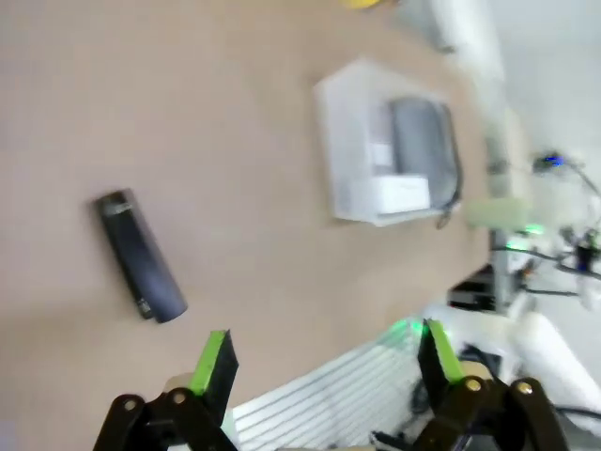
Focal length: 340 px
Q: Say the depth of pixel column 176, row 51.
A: About 30.6 cm.
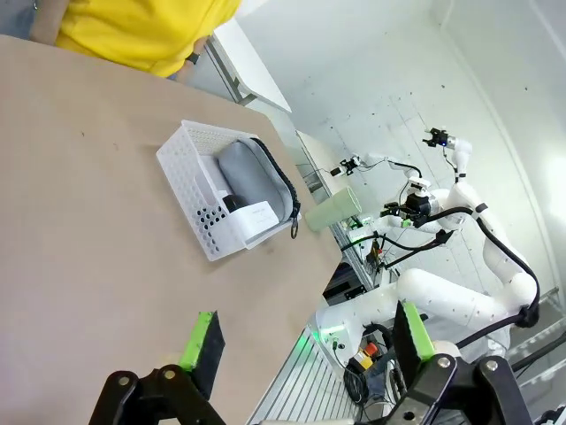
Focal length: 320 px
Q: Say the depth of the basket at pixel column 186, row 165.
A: About 44.9 cm.
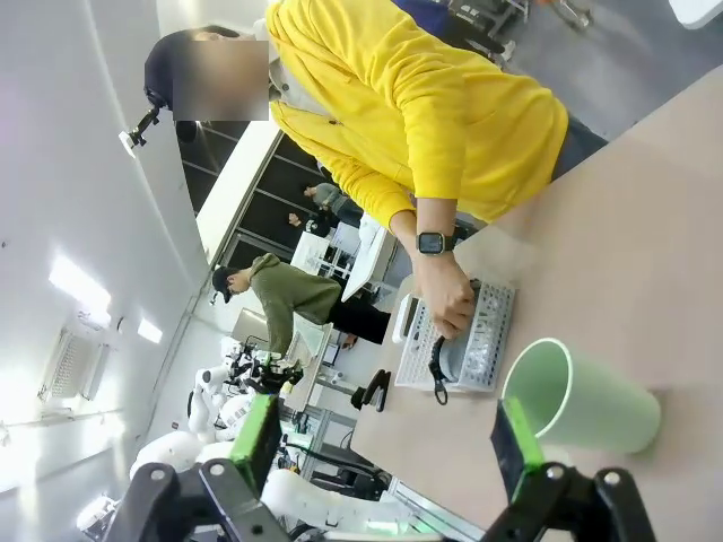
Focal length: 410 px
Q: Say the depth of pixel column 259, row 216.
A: About 584.3 cm.
